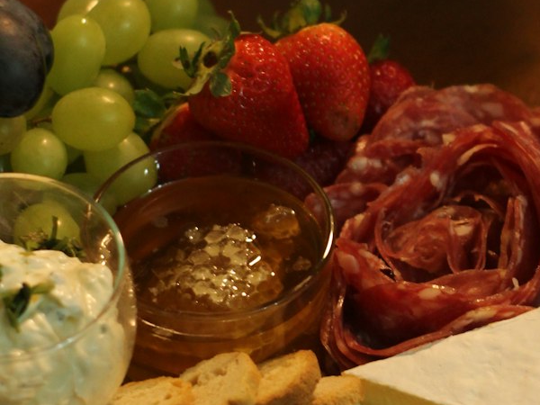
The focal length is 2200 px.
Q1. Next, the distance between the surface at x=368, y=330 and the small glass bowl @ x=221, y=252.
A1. 4.3cm

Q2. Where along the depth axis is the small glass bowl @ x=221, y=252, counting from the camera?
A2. 56.3cm

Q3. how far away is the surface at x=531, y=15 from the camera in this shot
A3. 67.2cm

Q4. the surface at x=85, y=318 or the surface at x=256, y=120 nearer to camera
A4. the surface at x=85, y=318

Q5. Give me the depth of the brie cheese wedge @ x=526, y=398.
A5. 53.0cm

